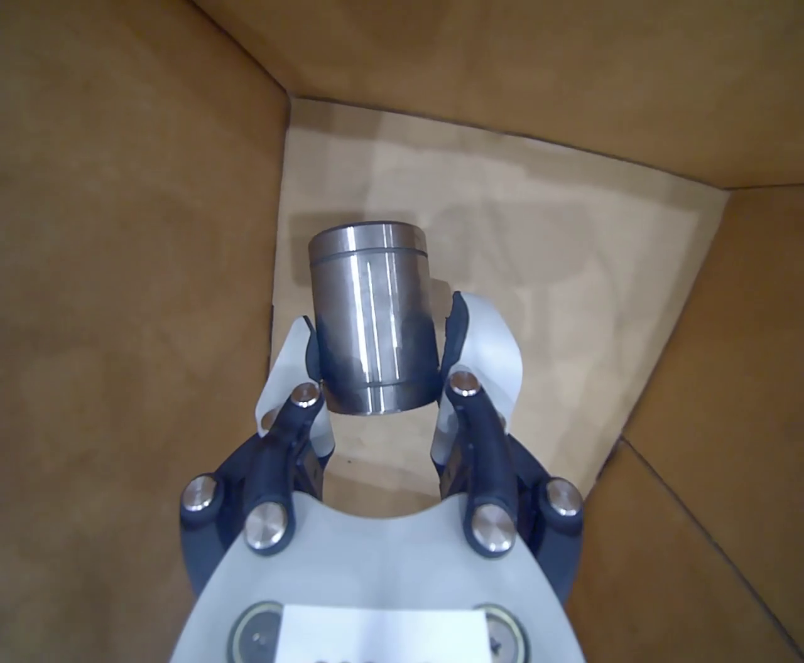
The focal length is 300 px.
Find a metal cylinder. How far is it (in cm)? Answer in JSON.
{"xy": [375, 328], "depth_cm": 10.4}
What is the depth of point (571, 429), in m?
0.172
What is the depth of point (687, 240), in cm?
13.4
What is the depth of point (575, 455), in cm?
17.7
